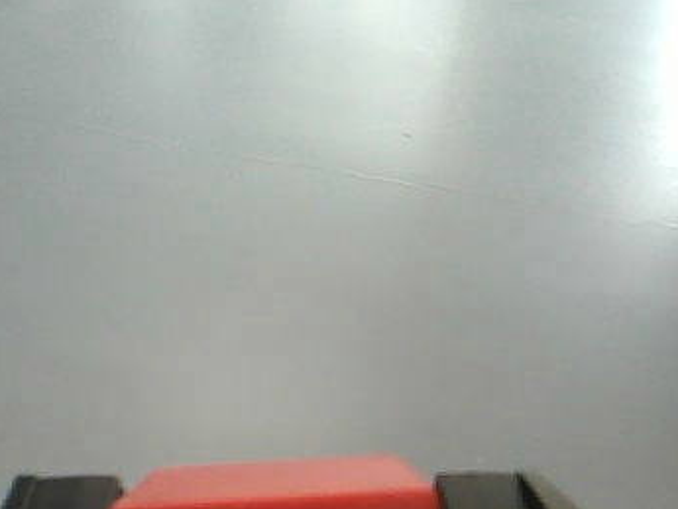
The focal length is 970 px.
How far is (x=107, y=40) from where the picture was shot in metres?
2.501

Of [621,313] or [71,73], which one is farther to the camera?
[71,73]

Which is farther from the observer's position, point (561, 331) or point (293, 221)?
point (293, 221)

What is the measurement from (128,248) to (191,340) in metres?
0.284

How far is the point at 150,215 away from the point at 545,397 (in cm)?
83.0

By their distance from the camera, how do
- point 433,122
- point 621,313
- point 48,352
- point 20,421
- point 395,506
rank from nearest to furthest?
point 395,506 → point 20,421 → point 48,352 → point 621,313 → point 433,122

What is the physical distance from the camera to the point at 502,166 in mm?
2110

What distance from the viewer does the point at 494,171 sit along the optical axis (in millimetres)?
2087

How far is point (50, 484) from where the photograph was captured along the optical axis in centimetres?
11.0

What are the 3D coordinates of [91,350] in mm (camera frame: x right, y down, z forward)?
(-408, 159, 1574)

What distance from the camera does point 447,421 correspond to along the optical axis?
1.504 meters

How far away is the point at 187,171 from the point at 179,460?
0.778 metres

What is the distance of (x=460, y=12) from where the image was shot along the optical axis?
2.751 metres

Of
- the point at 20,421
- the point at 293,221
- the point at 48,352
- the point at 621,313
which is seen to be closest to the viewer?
the point at 20,421

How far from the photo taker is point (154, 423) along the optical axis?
1461mm

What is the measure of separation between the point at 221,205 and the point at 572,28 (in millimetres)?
1267

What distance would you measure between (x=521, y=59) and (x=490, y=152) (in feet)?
1.586

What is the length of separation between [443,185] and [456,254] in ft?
0.776

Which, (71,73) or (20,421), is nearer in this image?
(20,421)

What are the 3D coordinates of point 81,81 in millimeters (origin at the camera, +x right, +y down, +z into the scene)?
(-621, -418, 2318)

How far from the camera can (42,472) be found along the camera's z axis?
1375 millimetres

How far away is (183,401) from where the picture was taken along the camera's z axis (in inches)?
58.97

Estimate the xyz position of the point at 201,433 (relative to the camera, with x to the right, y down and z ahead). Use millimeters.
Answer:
(-208, 271, 1450)
